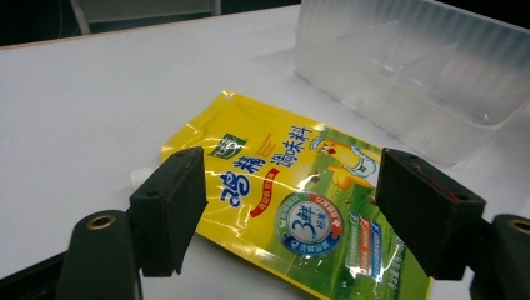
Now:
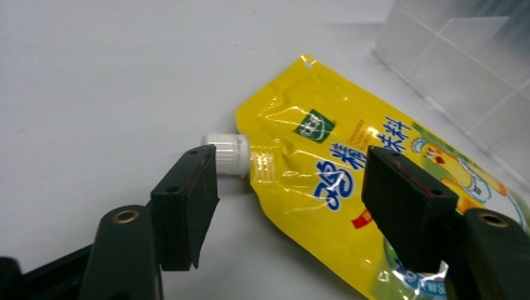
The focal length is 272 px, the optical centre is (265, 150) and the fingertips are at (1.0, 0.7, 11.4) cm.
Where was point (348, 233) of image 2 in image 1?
[247, 221]
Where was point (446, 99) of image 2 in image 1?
[354, 99]
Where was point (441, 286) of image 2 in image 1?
[318, 246]
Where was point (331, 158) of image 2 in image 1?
[233, 168]
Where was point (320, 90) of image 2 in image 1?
[236, 116]
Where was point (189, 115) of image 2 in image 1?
[129, 160]
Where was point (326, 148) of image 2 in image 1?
[232, 161]
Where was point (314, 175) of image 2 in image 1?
[220, 184]
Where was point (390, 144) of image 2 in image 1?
[292, 147]
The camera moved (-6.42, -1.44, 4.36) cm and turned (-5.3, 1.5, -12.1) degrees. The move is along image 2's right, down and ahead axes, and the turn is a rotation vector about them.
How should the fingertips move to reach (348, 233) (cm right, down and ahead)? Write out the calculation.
Same point in image 1: (247, 221)
Lens distortion: small
Without the rotation = (247, 221) rotated by (5.3, -1.5, 12.1) degrees = (229, 189)
Parallax in x = 229 - 348 = -119 px
Pixels from centre = 229 - 265 = -36 px
Depth = (focal length · move right - pixels from centre · move ahead) / parallax = (272 · (-6.42) - (-36) · 4.36) / (-119) = (-1746.24 - (-156.96)) / (-119) = -1589.28 / (-119) = 13.4 cm
Right of the camera = (x - centre x) · depth / focal length = (348 - 265) · 13.4 / 272 = 4.1 cm
Down from the camera = (y - centre y) · depth / focal length = (233 - 150) · 13.4 / 272 = 4.1 cm
From the fingertips = (right, down, depth) - fingertips = (4.1, 4.1, 13.4) - (1.0, 0.7, 11.4) = (3.1, 3.4, 2.0) cm
Between the fingers? no
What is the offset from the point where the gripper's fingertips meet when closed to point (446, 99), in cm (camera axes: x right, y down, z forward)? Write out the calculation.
Same point in image 1: (354, 99)
Lens distortion: small
Without the rotation = (354, 99) rotated by (5.3, -1.5, 12.1) degrees = (359, 93)
Parallax in x = 359 - 446 = -87 px
Pixels from centre = 359 - 265 = 94 px
Depth = (focal length · move right - pixels from centre · move ahead) / parallax = (272 · (-6.42) - 94 · 4.36) / (-87) = (-1746.24 - 409.84) / (-87) = -2156.08 / (-87) = 24.8 cm
Right of the camera ≈ 16.7 cm
Down from the camera ≈ -4.7 cm
From the fingertips = (right, down, depth) - fingertips = (16.7, -4.7, 24.8) - (1.0, 0.7, 11.4) = (15.7, -5.4, 13.4) cm
Between the fingers? no
